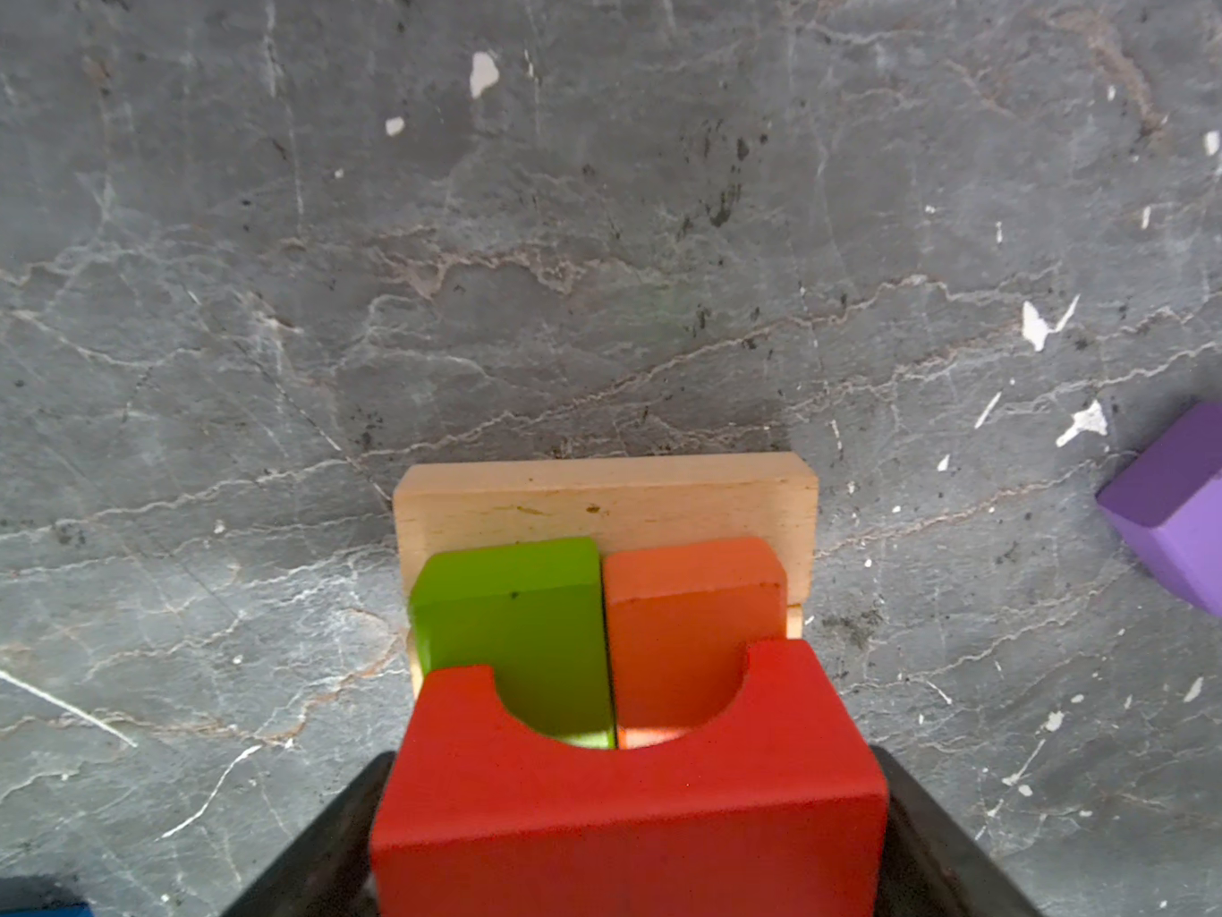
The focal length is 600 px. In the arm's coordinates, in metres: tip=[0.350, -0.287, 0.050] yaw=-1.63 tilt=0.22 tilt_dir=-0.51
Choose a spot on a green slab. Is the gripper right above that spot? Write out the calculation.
Green slab: pixel (503, 604)
Spot straight below the gripper: (626, 794)
Error right in the image ≈ -0.019 m
Error up in the image ≈ 0.027 m
Image right, in the arm's axes = (cos(yaw), sin(yaw)) = (cos(-1.63), sin(-1.63)) = (-0.059, -0.998)
Image up, in the arm's axes = (-sin(yaw), cos(yaw)) = (0.998, -0.059)
Move = error right × image right + error up × image up = -0.019 × (-0.059, -0.998) + 0.027 × (0.998, -0.059) = (0.028, 0.017) m
Goal = tip + move = (0.350, -0.287) + (0.028, 0.017) = (0.378, -0.270) m
Distance to move = √(0.028² + 0.017²) = 0.033 m
Lined up (within 0.02 m)? 0.033 ≥ 0.02, so no
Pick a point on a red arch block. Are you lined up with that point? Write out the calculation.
Red arch block: pixel (574, 872)
Spot straight below the gripper: (626, 794)
Error right in the image ≈ -0.009 m
Error up in the image ≈ 0.011 m, after correcting for the viewing angle (in raw pixels, the point is below the landing spot)
Image right, in the arm's axes = (cos(yaw), sin(yaw)) = (cos(-1.63), sin(-1.63)) = (-0.059, -0.998)
Image up, in the arm's axes = (-sin(yaw), cos(yaw)) = (0.998, -0.059)
Move = error right × image right + error up × image up = -0.009 × (-0.059, -0.998) + 0.011 × (0.998, -0.059) = (0.012, 0.008) m
Goal = tip + move = (0.350, -0.287) + (0.012, 0.008) = (0.362, -0.279) m
Distance to move = √(0.012² + 0.008²) = 0.014 m
Lined up (within 0.02 m)? 0.014 < 0.02, so yes
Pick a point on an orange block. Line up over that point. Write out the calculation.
Orange block: pixel (694, 600)
Spot straight below the gripper: (626, 794)
Error right in the image ≈ 0.011 m
Error up in the image ≈ 0.027 m
Image right, in the arm's axes = (cos(yaw), sin(yaw)) = (cos(-1.63), sin(-1.63)) = (-0.059, -0.998)
Image up, in the arm's axes = (-sin(yaw), cos(yaw)) = (0.998, -0.059)
Move = error right × image right + error up × image up = 0.011 × (-0.059, -0.998) + 0.027 × (0.998, -0.059) = (0.026, -0.013) m
Goal = tip + move = (0.350, -0.287) + (0.026, -0.013) = (0.376, -0.300) m
Distance to move = √(0.026² + (-0.013)²) = 0.029 m
Lined up before the move (within 0.02 m)? 0.029 ≥ 0.02, so no
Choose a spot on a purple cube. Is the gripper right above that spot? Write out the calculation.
Purple cube: pixel (1218, 511)
Spot straight below the gripper: (626, 794)
Error right in the image ≈ 0.118 m
Error up in the image ≈ 0.031 m
Image right, in the arm's axes = (cos(yaw), sin(yaw)) = (cos(-1.63), sin(-1.63)) = (-0.059, -0.998)
Image up, in the arm's axes = (-sin(yaw), cos(yaw)) = (0.998, -0.059)
Move = error right × image right + error up × image up = 0.118 × (-0.059, -0.998) + 0.031 × (0.998, -0.059) = (0.024, -0.120) m
Goal = tip + move = (0.350, -0.287) + (0.024, -0.120) = (0.374, -0.407) m
Distance to move = √(0.024² + (-0.120)²) = 0.122 m
Lined up (within 0.02 m)? 0.122 ≥ 0.02, so no
